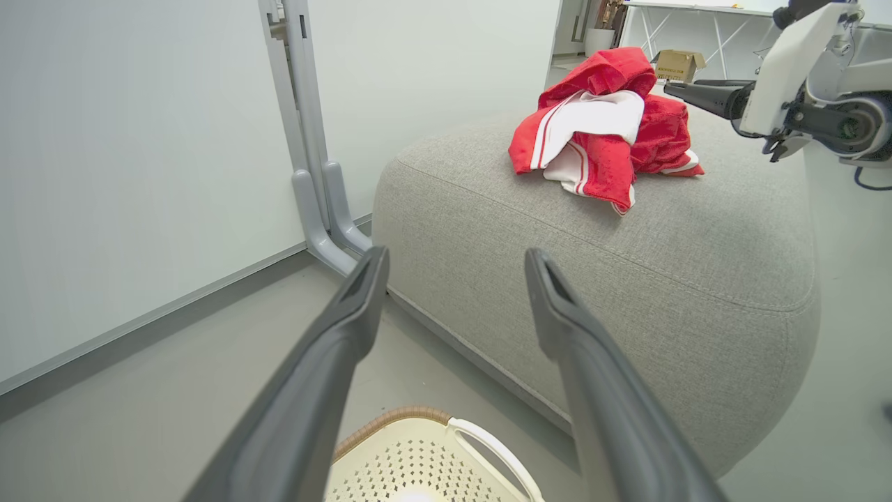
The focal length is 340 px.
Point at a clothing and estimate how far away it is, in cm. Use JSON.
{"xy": [598, 133], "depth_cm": 34.5}
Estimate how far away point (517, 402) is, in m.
0.540
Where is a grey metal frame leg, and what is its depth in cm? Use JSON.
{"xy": [318, 171], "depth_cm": 70.2}
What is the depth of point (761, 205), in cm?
37.3
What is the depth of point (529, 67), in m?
1.172
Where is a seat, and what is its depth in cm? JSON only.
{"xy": [627, 237], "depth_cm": 33.4}
